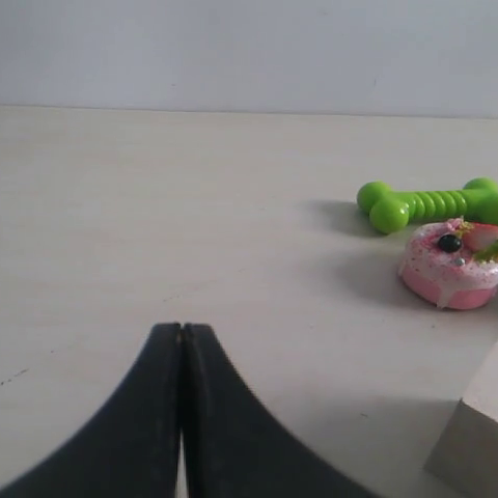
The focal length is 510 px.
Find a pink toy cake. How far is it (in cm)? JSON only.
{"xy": [454, 264], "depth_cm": 36.2}
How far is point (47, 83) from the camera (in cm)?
65.8
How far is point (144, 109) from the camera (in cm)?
67.5
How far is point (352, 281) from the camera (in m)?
0.402
